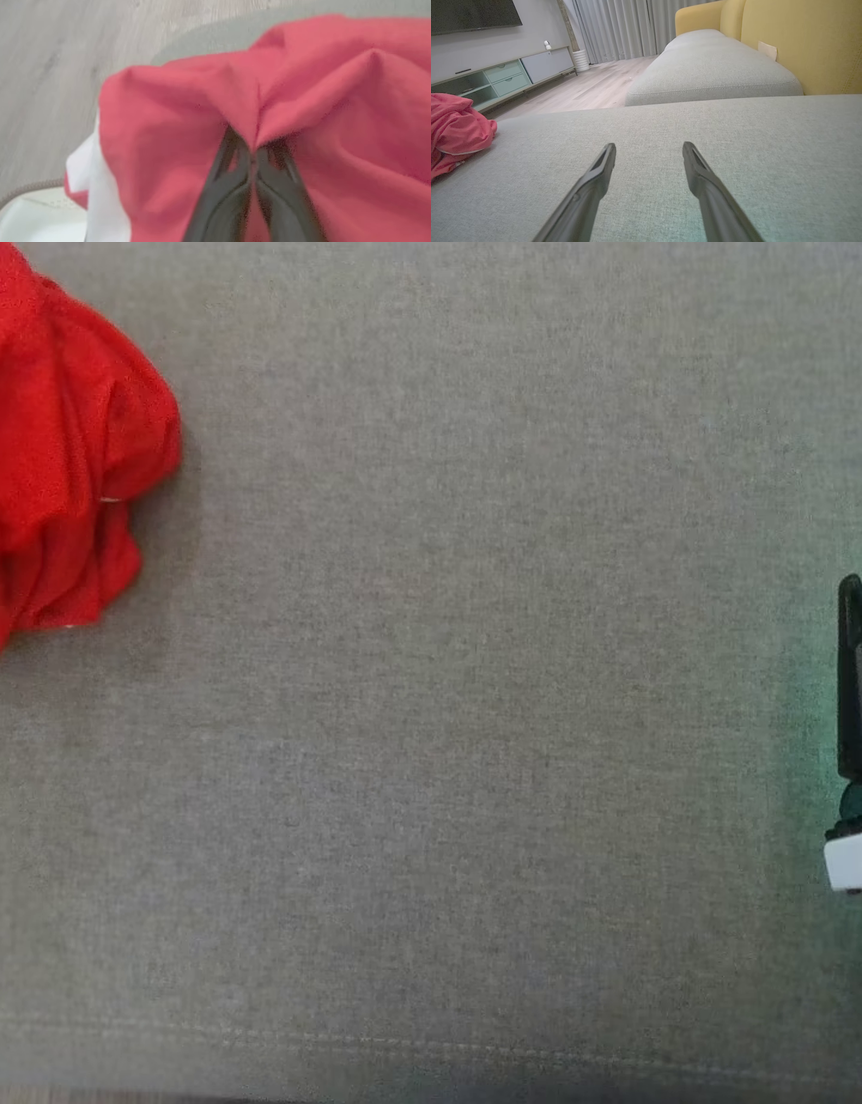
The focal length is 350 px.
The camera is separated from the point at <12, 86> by 100 centimeters.
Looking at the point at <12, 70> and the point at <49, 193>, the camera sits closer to the point at <49, 193>.
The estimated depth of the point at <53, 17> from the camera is 113 centimeters.
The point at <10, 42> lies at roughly 113 centimeters from the camera.
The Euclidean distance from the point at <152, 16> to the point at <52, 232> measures 60 centimeters.
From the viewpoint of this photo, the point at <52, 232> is 61 centimeters away.
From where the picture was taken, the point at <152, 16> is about 97 centimeters away.
